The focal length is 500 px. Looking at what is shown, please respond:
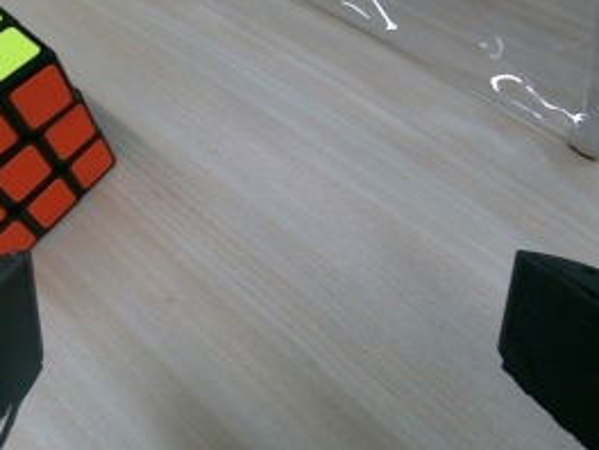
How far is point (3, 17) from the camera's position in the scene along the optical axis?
0.12 m

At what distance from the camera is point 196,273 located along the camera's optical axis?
151 millimetres

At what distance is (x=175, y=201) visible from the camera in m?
0.16

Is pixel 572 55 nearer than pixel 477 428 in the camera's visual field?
No

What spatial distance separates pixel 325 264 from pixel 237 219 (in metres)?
0.03

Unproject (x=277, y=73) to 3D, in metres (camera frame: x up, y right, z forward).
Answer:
(0.058, -0.009, 0.190)

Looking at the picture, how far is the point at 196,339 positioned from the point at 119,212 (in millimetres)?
52

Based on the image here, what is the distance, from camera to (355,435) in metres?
0.13

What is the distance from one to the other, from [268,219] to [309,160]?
0.087 ft

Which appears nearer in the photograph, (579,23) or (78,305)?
(78,305)

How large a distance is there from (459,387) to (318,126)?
9.5cm

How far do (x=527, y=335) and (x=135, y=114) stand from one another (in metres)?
0.15

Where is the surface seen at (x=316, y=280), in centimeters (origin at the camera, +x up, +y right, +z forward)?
(-1.7, 0.5, 15.2)

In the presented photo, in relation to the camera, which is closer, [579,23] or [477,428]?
[477,428]

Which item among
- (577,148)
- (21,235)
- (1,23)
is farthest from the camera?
(577,148)

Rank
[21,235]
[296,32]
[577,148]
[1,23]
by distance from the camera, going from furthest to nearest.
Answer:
[296,32] → [577,148] → [21,235] → [1,23]

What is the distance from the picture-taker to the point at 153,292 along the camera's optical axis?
148 millimetres

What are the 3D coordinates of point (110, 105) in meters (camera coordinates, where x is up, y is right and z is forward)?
(0.046, -0.073, 0.182)

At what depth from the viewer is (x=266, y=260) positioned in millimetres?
154

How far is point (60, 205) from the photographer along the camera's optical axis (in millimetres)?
152

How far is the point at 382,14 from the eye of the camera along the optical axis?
20.6cm

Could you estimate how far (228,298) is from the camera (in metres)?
0.15

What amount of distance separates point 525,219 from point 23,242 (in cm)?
15.8
